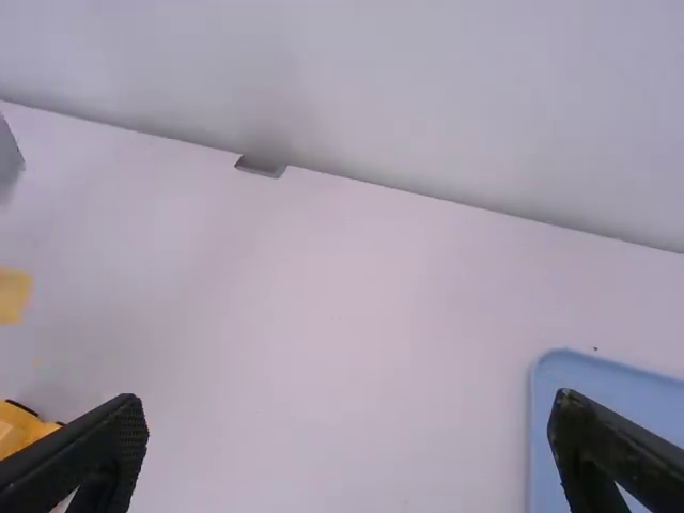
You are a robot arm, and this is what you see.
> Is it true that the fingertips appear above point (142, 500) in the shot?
Yes.
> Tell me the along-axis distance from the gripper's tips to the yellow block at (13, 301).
Roughly 11.9cm.
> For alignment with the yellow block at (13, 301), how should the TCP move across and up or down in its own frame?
Aligning the claw with the yellow block at (13, 301) in the tool frame takes 17.8cm to the left and 4.4cm down.
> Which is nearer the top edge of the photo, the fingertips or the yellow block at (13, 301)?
The yellow block at (13, 301) is closer to the top edge than the fingertips.
